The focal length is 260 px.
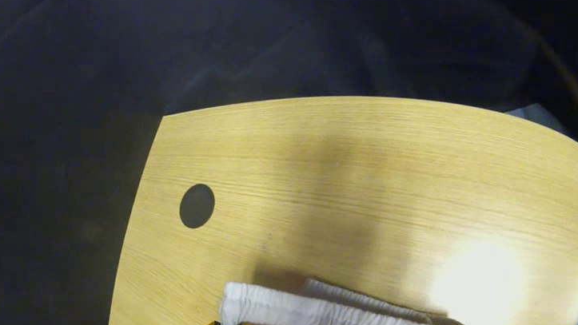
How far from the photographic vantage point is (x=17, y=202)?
143mm

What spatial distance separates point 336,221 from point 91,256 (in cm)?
30.7

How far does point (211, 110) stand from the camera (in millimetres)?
315

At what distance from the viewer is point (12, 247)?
12.8 cm

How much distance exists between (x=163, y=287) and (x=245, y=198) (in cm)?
15.7

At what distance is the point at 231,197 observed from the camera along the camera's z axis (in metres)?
0.244

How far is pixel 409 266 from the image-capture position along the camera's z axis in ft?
0.506

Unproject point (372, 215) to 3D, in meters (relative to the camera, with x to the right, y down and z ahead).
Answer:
(0.064, 0.041, 0.182)

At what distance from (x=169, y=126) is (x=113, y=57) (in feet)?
0.482

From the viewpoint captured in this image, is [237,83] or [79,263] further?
[237,83]

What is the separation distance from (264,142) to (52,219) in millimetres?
255

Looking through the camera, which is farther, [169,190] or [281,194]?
[169,190]

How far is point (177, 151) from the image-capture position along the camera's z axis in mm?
313

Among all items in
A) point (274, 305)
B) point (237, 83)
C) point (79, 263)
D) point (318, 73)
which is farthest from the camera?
point (318, 73)

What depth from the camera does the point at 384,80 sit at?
594 millimetres

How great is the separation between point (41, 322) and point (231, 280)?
0.870 feet

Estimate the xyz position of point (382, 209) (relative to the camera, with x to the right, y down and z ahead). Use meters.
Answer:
(0.071, 0.036, 0.181)

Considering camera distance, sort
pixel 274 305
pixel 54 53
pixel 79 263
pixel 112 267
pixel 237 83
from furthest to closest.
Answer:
pixel 237 83
pixel 112 267
pixel 79 263
pixel 54 53
pixel 274 305

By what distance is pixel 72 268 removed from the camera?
0.669 feet

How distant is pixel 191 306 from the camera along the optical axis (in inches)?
8.18

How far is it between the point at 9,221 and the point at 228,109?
28.8 cm

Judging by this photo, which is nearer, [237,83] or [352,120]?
[352,120]

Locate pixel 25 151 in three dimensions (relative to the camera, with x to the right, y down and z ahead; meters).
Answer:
(-0.252, -0.035, 0.155)
